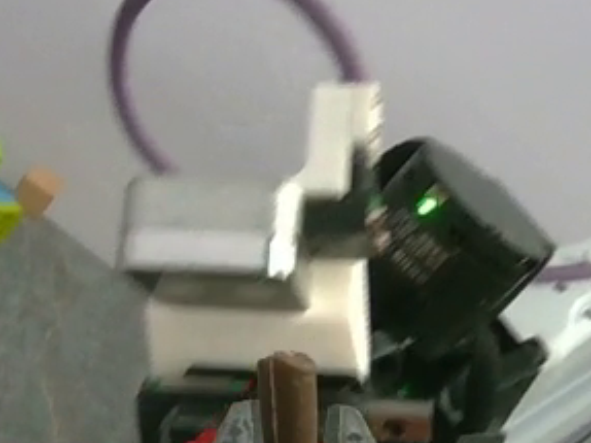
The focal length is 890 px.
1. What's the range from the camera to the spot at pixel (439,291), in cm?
It's 29cm away.
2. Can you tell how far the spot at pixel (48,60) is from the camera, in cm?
I'd say 77cm.
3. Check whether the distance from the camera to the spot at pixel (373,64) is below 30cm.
No
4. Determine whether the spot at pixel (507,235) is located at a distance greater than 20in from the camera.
No
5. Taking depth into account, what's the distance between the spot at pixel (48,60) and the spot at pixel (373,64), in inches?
Straight line: 11in.
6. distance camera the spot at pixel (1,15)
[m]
I'd say 0.76m.
